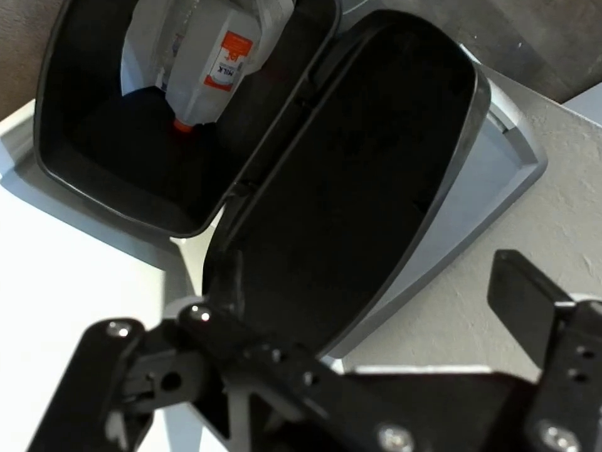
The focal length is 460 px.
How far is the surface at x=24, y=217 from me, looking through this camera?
581 millimetres
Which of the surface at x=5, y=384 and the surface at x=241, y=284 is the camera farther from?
the surface at x=5, y=384
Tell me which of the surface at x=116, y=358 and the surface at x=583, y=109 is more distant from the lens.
the surface at x=583, y=109
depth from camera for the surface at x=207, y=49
801 millimetres
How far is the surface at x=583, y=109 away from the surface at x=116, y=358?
1364 millimetres
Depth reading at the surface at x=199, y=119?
894 millimetres
